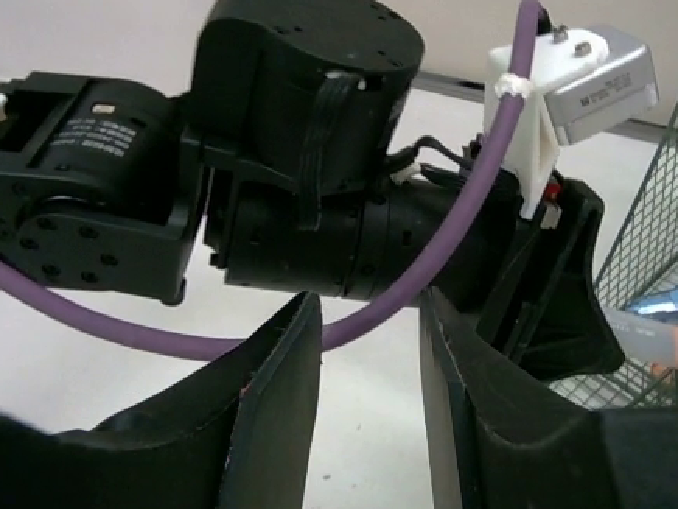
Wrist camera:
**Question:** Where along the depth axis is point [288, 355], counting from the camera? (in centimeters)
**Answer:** In camera coordinates, point [288, 355] has a depth of 10.4 centimeters.

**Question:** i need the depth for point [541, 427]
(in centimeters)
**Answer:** Seen from the camera, point [541, 427] lies at a depth of 6.8 centimeters.

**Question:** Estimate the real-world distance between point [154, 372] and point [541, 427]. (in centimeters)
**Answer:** The vector from point [154, 372] to point [541, 427] has a length of 60.4 centimeters.

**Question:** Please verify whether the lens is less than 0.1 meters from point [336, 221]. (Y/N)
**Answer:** N.

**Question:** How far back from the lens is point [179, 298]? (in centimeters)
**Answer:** The z-distance from the camera to point [179, 298] is 24.2 centimeters.

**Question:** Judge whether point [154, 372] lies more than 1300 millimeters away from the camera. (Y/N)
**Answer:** N.

